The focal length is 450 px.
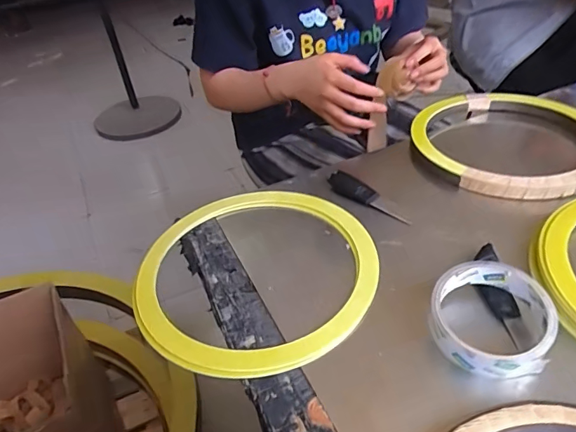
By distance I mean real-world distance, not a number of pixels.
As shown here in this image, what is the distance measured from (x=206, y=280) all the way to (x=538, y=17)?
99.9 cm

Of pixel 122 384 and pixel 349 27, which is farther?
pixel 122 384

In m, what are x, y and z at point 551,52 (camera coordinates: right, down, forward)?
(0.594, -0.368, 1.023)

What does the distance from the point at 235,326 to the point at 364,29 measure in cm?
63.9

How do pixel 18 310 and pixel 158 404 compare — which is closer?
pixel 18 310

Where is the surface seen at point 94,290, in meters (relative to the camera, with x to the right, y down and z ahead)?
(-0.485, 0.187, 1.140)

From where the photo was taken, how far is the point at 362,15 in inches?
31.56

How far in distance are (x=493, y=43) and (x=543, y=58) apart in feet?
0.376

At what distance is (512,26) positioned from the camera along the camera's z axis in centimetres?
105.1

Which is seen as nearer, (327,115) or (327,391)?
(327,391)

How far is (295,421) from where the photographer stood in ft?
1.040

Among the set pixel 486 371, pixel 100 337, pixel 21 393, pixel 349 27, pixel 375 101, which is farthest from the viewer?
pixel 100 337

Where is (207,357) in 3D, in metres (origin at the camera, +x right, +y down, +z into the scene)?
(-0.063, 0.111, 0.357)

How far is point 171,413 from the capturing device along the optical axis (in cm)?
95.1

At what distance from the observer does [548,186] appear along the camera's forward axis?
1.542ft

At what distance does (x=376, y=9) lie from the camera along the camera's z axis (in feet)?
2.642

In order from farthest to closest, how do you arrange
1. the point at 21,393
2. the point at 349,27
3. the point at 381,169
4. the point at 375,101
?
the point at 21,393
the point at 349,27
the point at 375,101
the point at 381,169

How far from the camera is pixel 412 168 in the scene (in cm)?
55.2

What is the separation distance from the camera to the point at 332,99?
0.657m

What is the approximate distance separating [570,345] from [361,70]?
1.542 ft

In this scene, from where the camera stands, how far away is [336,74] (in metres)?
0.625

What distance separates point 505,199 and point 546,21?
746mm

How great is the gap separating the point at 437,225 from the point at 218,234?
0.731 ft
